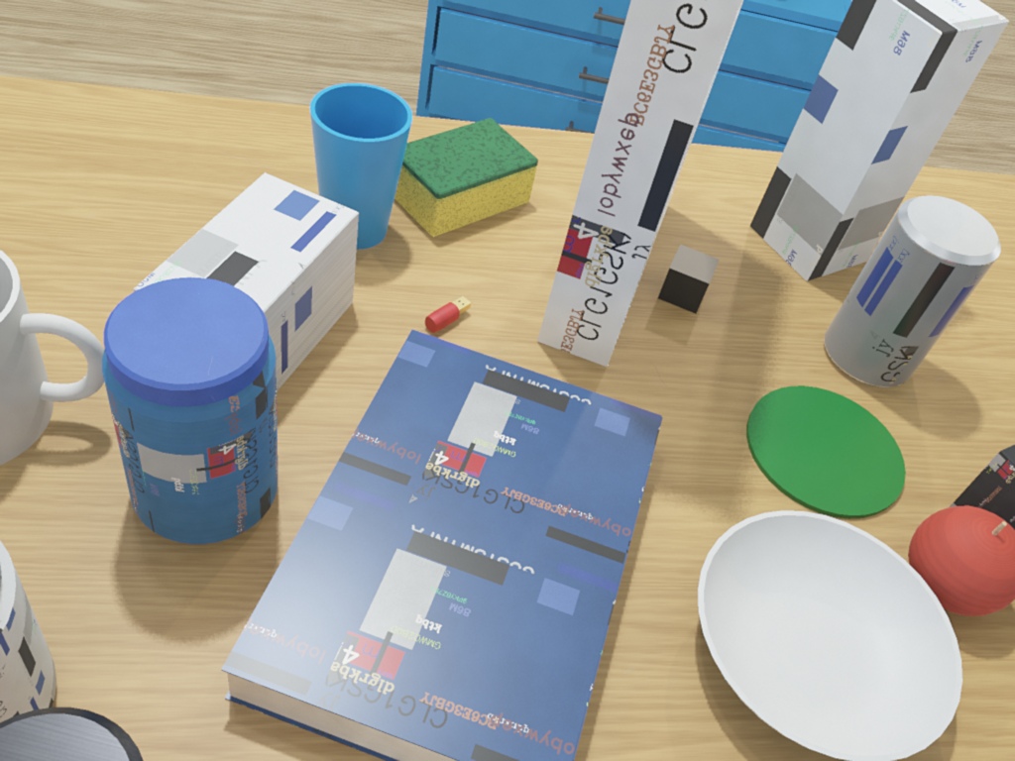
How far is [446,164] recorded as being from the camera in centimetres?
68.4

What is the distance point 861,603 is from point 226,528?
350 millimetres

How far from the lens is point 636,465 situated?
54.1 centimetres

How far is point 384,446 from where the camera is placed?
52.0 cm

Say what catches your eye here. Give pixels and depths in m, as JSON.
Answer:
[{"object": "sponge", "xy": [464, 175], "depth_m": 0.679}, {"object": "box", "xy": [871, 127], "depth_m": 0.640}]

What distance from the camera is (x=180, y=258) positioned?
1.721ft

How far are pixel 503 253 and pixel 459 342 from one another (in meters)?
0.099

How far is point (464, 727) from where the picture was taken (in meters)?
0.424

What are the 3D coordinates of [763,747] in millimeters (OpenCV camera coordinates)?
(128, 184, 476)

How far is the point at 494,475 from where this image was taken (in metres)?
0.519

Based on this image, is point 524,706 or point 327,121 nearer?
point 524,706

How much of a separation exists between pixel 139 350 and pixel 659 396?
335 mm

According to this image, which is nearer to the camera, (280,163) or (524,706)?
(524,706)

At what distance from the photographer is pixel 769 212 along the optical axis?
74.2cm

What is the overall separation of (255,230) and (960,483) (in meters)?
0.472

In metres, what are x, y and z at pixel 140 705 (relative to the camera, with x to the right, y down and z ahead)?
(-0.170, 0.150, 0.439)

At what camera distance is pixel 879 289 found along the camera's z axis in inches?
24.28
